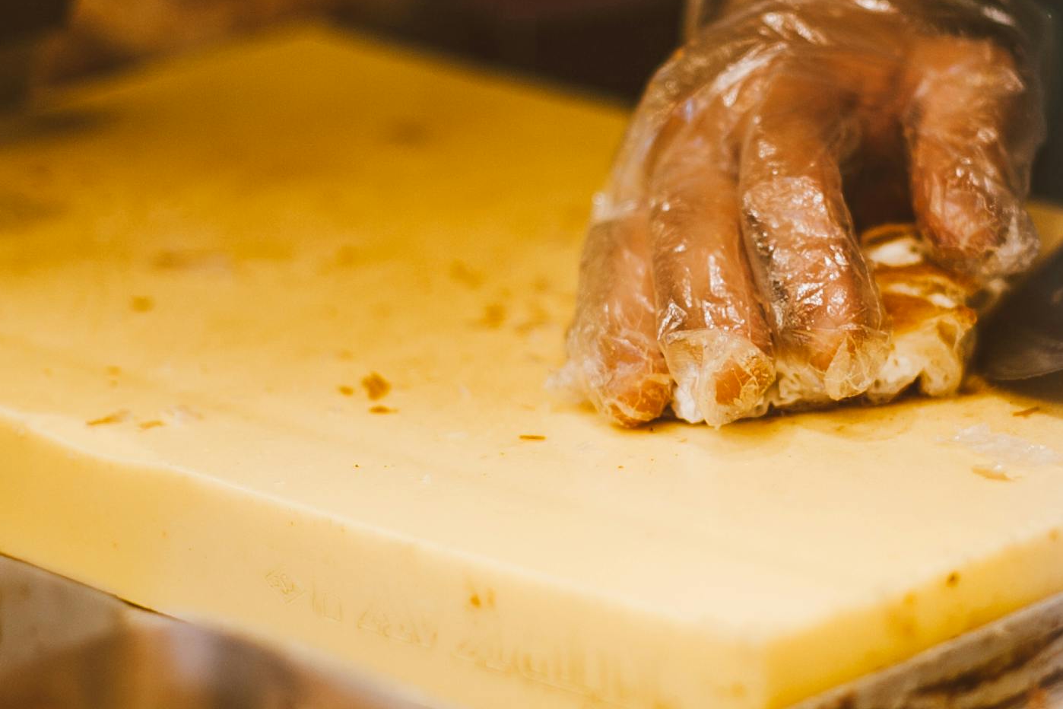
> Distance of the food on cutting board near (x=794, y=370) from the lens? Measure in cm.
81.0
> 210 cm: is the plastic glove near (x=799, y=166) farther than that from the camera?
No
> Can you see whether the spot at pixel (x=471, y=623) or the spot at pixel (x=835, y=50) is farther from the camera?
spot at pixel (x=835, y=50)
